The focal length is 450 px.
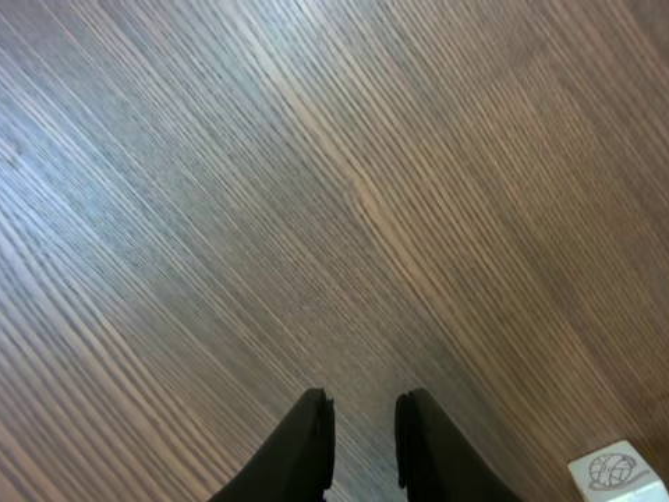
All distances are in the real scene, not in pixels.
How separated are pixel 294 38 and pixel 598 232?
15.2 cm

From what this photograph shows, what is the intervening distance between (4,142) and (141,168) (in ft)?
0.195

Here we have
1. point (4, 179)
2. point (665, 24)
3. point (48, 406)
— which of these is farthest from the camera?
point (48, 406)

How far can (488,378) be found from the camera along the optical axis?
20.5 cm

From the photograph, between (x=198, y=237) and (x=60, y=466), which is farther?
(x=60, y=466)

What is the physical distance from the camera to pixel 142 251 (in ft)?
0.686

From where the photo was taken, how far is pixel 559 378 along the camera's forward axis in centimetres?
20.2

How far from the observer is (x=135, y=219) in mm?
207

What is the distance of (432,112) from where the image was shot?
0.185 m

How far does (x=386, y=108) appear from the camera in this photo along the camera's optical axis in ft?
0.612

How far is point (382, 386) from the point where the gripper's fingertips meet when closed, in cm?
12.0

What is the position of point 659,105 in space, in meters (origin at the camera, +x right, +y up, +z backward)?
(0.135, 0.061, -0.175)

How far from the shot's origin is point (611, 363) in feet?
0.649

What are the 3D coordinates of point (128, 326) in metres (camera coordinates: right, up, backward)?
(-0.094, -0.035, -0.217)

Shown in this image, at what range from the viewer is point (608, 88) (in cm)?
17.6

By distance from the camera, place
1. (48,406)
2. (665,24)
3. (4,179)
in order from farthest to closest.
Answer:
1. (48,406)
2. (4,179)
3. (665,24)

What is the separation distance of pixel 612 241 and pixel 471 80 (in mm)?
93

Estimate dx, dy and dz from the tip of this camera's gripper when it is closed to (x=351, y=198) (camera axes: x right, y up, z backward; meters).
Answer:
(0.000, 0.056, -0.100)

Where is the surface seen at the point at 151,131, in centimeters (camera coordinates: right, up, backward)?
(-7.7, 5.1, -19.9)

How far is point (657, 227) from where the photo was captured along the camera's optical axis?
0.184 m

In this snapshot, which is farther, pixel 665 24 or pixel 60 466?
pixel 60 466

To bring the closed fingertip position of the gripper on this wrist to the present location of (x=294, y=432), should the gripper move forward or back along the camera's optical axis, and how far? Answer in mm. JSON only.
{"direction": "back", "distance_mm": 22}

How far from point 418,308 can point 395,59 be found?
0.350 ft

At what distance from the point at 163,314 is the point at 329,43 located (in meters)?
0.139

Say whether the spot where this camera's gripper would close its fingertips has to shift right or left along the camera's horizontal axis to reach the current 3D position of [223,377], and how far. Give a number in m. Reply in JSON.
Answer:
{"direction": "left", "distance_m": 0.059}

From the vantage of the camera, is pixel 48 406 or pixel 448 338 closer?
pixel 448 338

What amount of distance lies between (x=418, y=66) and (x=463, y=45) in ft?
0.065
